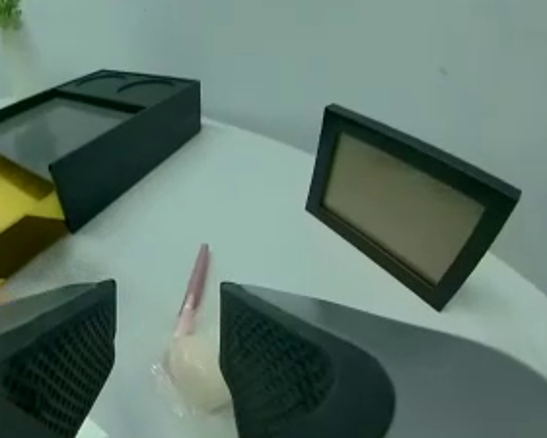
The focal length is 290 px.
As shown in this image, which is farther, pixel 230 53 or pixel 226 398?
pixel 230 53

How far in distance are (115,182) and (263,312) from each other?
9.56 inches

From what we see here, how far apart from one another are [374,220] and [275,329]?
193 millimetres

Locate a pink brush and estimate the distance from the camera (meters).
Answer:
[197,287], 0.225 meters

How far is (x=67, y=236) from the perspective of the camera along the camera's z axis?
23.1 cm

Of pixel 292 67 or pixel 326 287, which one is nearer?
pixel 326 287

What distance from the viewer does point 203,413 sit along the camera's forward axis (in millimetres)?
167

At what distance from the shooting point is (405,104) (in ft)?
1.194

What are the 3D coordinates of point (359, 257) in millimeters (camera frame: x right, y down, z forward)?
(76, 35, 278)

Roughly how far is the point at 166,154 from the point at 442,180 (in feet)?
0.955

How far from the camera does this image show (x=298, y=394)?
8.1 cm

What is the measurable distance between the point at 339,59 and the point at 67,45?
56.5 centimetres

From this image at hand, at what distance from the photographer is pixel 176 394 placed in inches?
6.71

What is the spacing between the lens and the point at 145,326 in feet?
0.643

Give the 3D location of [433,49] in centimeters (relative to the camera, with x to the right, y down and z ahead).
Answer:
(20.2, -18.3, 31.4)

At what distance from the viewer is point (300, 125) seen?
16.78 inches

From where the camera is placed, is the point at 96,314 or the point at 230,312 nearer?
the point at 96,314

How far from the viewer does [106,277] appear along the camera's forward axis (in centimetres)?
21.5

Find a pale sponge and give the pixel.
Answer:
(193, 374)
